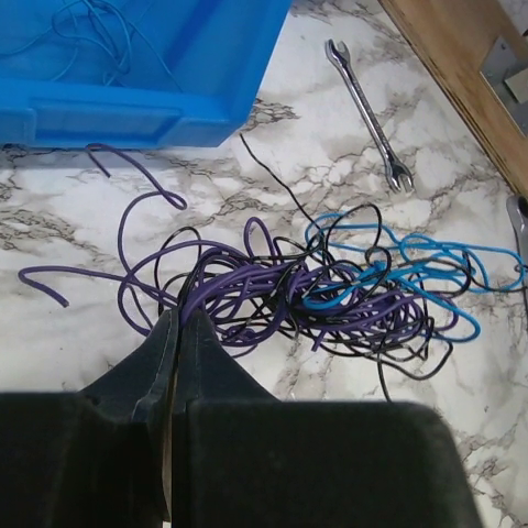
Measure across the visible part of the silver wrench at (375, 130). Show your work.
Actual span ≈ 14.9 cm
Opposite edges: (330, 40), (405, 190)
Apparent span = √((405 − 330)² + (190 − 40)²) = 168 px
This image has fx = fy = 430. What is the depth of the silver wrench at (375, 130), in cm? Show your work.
Depth = focal length × actual span / apparent span = 430 × 14.9 / 168 = 38.1 cm
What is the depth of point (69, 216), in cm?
23.5
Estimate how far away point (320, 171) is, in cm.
33.9
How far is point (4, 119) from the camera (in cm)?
18.3
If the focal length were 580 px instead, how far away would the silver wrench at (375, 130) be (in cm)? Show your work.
Depth = focal length × actual span / apparent span = 580 × 14.9 / 168 = 51.4 cm
